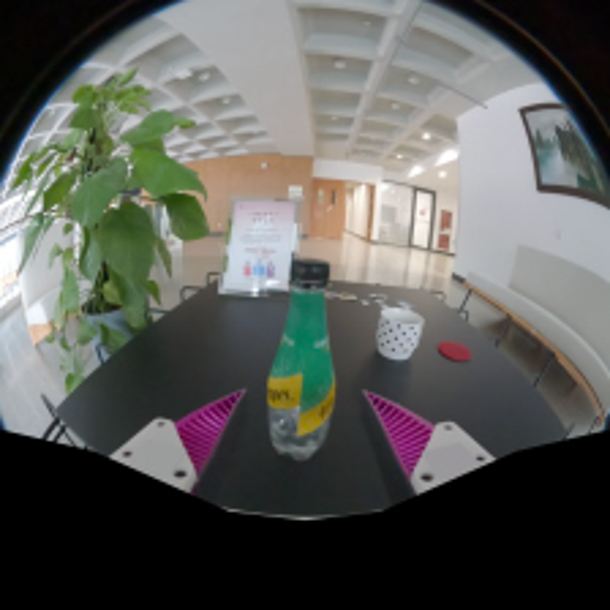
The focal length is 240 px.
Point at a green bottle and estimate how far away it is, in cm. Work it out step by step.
Location: (300, 377)
Endpoints: (276, 359), (330, 359)
Apparent size = 330 - 276 = 54 px
Real size ≈ 4.4 cm
Depth = focal length × real size / apparent size = 240 × 4.4 / 54 = 19.6 cm
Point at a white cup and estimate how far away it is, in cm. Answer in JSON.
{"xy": [398, 330], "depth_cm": 40.9}
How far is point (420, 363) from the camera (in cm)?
42.4
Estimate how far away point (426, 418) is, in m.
0.282
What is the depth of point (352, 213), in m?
7.696
